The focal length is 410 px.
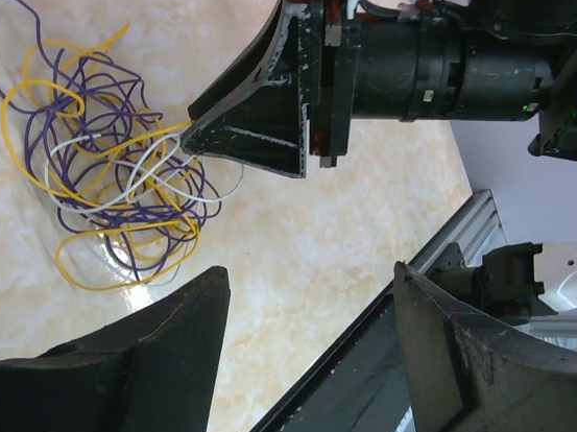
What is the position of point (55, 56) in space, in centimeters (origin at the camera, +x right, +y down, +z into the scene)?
(-15.2, -10.4, 27.3)

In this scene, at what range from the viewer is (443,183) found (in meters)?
0.643

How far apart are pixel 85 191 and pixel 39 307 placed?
7.6 centimetres

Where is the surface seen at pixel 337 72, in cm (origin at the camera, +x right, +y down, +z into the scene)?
(2.3, -6.7, 19.2)

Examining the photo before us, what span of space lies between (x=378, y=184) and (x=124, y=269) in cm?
33.1

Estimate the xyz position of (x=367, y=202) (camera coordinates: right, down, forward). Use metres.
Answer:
(0.096, -0.016, 0.488)

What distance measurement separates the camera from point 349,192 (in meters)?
0.466

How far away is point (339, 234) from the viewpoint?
17.40 inches

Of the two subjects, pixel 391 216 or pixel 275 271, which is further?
pixel 391 216

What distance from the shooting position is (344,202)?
45.7 cm

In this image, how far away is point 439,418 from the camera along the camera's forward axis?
3.62 inches

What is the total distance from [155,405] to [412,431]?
1.548 ft

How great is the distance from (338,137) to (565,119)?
114mm

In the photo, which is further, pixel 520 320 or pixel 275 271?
pixel 520 320

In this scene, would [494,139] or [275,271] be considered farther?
[494,139]

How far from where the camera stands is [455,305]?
100mm

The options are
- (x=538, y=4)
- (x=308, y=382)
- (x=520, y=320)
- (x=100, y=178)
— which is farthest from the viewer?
(x=520, y=320)

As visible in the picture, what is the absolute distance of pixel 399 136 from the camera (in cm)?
56.7

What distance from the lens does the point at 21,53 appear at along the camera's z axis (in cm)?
26.0

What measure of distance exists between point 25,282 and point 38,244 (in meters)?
0.023

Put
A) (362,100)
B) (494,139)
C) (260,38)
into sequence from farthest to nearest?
(494,139) > (260,38) > (362,100)

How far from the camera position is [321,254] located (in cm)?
41.8

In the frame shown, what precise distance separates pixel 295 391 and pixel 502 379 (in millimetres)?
332
